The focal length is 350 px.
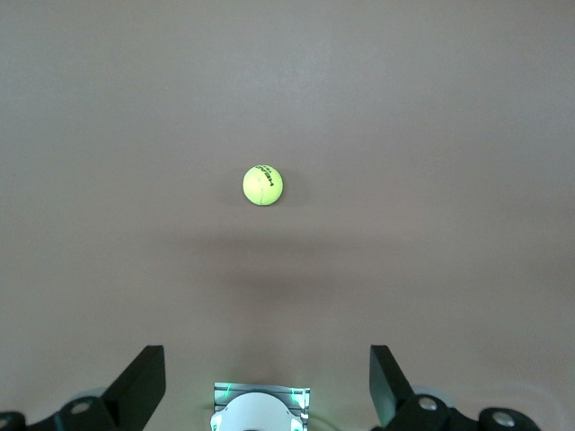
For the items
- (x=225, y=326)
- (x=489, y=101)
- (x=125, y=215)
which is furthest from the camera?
(x=225, y=326)

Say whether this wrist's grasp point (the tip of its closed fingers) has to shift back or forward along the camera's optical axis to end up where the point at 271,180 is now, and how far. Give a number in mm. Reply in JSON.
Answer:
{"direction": "forward", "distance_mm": 399}

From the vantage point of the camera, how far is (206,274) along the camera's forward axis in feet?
2.140

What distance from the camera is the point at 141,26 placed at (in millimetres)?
557

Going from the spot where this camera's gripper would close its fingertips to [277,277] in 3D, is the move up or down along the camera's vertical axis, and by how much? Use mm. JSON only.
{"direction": "down", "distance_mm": 47}

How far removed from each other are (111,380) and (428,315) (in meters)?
0.648

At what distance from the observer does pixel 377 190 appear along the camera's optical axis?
61.4 centimetres

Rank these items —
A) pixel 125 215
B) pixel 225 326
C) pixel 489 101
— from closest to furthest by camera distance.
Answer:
pixel 489 101, pixel 125 215, pixel 225 326

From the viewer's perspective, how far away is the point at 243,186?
1.891 feet

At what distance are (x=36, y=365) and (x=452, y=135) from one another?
2.995 feet

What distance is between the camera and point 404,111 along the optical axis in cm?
58.3

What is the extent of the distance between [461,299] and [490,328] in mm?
87

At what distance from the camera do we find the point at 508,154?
59.7 centimetres

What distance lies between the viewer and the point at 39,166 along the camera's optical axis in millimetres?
610

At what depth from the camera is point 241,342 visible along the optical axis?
684 mm

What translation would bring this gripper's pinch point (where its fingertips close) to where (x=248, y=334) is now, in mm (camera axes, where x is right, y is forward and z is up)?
(-71, 515, -163)

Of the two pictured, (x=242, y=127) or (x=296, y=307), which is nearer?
(x=242, y=127)

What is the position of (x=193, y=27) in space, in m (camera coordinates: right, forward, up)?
(-0.156, 0.557, 0.310)

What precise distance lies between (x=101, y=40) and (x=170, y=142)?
0.192m

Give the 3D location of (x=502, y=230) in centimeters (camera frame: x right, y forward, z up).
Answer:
(38.5, 62.7, -2.0)

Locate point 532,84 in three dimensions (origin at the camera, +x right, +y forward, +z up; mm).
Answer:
(400, 571, 223)

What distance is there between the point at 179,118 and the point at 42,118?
0.236 meters

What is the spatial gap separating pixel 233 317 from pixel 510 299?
531mm

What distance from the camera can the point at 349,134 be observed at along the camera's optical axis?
593 mm

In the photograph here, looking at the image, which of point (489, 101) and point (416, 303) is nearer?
point (489, 101)

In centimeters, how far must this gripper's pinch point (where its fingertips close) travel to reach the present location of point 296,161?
47.0
